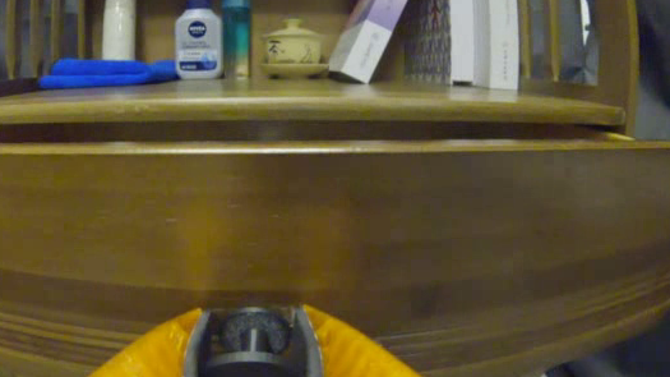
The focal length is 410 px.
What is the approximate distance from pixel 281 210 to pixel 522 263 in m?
0.117

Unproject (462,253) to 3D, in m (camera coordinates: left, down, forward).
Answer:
(-0.055, 0.032, 0.166)

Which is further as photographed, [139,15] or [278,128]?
[139,15]

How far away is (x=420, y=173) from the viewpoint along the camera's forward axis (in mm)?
149

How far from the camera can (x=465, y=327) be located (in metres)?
0.181

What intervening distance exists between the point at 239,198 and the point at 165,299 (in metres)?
0.059

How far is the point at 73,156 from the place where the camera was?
0.124m

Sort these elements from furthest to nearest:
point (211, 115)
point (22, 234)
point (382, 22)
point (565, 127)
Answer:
point (382, 22) > point (565, 127) > point (211, 115) > point (22, 234)

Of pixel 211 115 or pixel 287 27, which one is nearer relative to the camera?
pixel 211 115

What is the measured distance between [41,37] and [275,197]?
0.428m

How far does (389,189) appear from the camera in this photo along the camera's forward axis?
14.9 cm

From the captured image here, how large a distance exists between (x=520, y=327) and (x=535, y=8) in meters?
0.344

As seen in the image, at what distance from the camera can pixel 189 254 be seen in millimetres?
145

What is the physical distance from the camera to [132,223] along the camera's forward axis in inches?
5.36

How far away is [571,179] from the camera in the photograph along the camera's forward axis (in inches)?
6.51

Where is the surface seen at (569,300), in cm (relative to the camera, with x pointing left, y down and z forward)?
(-13.3, 7.3, 19.1)

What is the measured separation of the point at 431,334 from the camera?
177 mm

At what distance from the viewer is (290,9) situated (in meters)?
0.509

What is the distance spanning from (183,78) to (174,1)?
0.138 m

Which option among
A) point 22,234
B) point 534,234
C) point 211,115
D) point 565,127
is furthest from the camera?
point 565,127

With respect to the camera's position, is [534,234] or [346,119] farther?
[346,119]

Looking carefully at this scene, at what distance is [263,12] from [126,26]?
18.8 centimetres

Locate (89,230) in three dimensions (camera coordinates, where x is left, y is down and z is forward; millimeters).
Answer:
(91, 20, 134)
